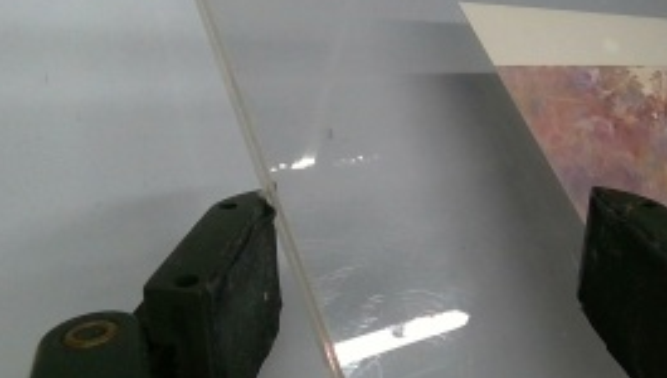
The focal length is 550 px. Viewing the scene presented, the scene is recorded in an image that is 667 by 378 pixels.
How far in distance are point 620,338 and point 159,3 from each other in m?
0.123

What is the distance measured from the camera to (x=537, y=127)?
0.396 feet

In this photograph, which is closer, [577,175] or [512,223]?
[577,175]

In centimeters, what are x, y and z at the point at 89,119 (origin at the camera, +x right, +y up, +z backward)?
(-5.0, 1.4, -12.1)

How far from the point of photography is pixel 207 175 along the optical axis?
126 millimetres

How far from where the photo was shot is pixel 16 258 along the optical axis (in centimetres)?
10.6

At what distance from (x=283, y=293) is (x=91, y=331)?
56 mm

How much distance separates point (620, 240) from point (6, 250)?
10.7 cm

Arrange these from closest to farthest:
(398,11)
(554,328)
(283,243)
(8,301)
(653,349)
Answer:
(653,349) < (8,301) < (283,243) < (554,328) < (398,11)

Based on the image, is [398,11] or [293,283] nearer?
[293,283]

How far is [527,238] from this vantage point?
15.6cm

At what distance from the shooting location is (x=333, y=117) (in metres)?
0.145

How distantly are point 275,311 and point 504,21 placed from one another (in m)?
0.099

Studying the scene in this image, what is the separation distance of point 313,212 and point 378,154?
27mm

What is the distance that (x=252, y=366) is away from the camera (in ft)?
0.269

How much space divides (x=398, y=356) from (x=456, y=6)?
4.64 inches

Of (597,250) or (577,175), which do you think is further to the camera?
(577,175)

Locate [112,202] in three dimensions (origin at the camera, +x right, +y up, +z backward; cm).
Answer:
(-4.4, -0.3, -11.6)

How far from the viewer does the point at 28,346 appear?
0.331 ft

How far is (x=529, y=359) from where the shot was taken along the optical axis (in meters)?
0.140

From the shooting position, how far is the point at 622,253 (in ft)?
0.266

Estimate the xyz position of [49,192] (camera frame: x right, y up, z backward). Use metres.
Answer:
(-0.054, -0.001, -0.112)

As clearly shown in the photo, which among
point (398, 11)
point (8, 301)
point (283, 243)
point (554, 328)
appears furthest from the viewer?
point (398, 11)
